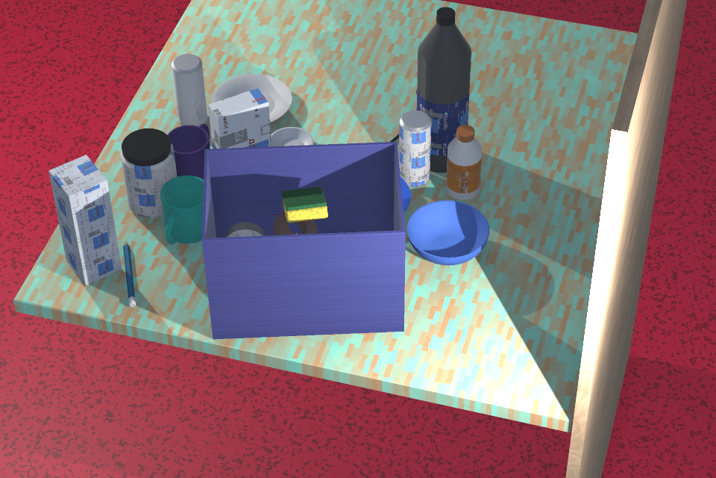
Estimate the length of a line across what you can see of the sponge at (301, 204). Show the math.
Physical size ≈ 6.5 cm
Edges: (283, 207), (326, 201)
Size in the image = sqrt((326 - 283)^2 + (207 - 201)^2) = 43 px
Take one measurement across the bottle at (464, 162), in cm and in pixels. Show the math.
Physical size ≈ 5.6 cm
Edges: (447, 161), (480, 163)
Size in the image = sqrt((480 - 447)^2 + (163 - 161)^2) = 33 px
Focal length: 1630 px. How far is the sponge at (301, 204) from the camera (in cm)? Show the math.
Depth = focal length * physical size / size in the image = 1630 * 6.5 / 43 = 246.4 cm
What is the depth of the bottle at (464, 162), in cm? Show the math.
Depth = focal length * physical size / size in the image = 1630 * 5.6 / 33 = 276.6 cm
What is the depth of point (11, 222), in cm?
405.3
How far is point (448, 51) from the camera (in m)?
2.643
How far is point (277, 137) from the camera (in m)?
2.871
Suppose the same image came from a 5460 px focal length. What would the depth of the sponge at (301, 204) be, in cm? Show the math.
Depth = focal length * physical size / size in the image = 5460 * 6.5 / 43 = 825.3 cm
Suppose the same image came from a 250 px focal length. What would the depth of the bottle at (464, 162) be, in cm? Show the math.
Depth = focal length * physical size / size in the image = 250 * 5.6 / 33 = 42.4 cm
